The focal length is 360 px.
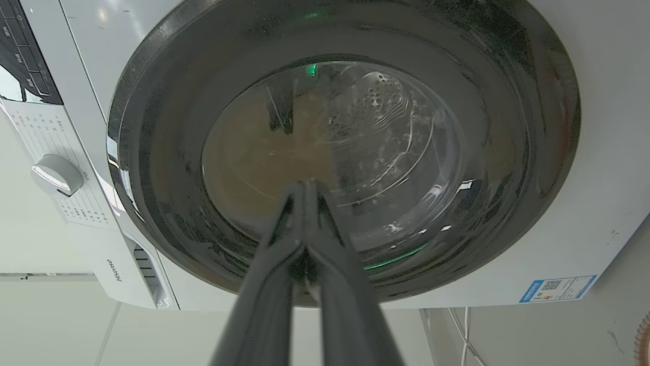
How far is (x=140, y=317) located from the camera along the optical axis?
50.90 inches

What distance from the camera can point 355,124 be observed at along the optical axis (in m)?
0.427

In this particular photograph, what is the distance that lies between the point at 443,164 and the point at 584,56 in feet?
0.551

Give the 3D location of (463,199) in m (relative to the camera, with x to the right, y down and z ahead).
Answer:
(0.163, 0.019, 0.440)

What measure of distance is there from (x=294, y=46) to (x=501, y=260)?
445 millimetres

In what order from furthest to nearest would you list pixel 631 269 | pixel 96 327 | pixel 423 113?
pixel 96 327, pixel 631 269, pixel 423 113

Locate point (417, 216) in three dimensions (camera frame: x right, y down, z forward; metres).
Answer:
(0.123, 0.045, 0.495)

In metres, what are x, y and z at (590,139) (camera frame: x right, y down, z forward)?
(0.297, -0.049, 0.420)

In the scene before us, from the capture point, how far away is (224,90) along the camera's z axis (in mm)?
318

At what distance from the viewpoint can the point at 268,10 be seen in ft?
0.888

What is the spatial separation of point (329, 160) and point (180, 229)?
20.1cm

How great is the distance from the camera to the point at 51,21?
32.6cm

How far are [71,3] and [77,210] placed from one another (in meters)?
0.295

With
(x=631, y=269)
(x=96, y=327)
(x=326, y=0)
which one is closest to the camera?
(x=326, y=0)

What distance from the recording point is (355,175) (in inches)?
18.96

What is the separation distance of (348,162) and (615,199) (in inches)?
13.97

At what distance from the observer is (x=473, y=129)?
0.365 meters

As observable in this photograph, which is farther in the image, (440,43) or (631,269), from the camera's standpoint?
(631,269)

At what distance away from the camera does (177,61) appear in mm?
292

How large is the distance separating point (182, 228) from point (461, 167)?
1.089 ft

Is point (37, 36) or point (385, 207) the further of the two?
point (385, 207)

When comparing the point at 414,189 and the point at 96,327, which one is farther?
the point at 96,327

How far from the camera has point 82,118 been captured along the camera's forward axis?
39.5 centimetres
